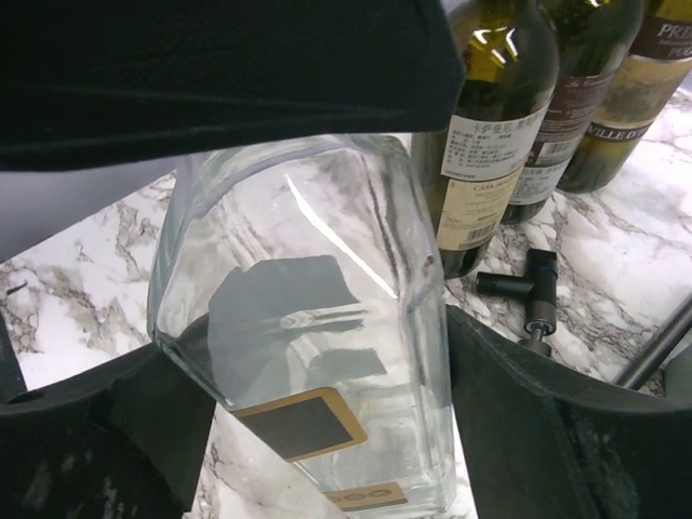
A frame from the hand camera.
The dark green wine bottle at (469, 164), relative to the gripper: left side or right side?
In this image, the dark green wine bottle at (469, 164) sits on the gripper's right.
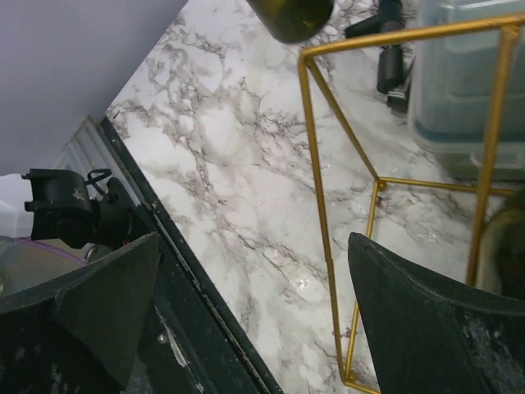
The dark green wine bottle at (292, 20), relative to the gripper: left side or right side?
In this image, the dark green wine bottle at (292, 20) sits on the gripper's right.
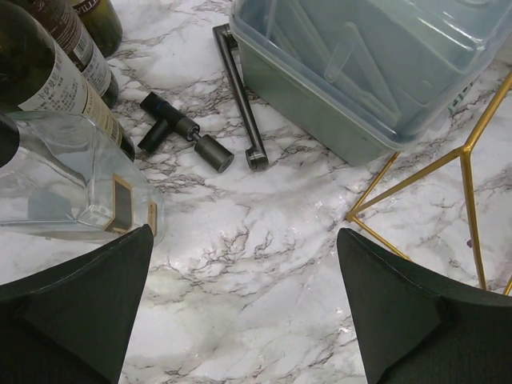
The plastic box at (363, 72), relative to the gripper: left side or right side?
In this image, the plastic box at (363, 72) sits on the gripper's right.
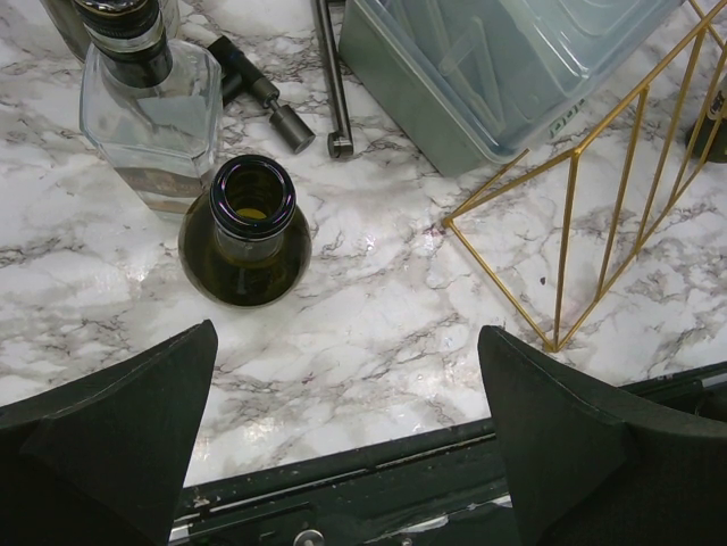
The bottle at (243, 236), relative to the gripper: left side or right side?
In this image, the bottle at (243, 236) sits on the gripper's left.
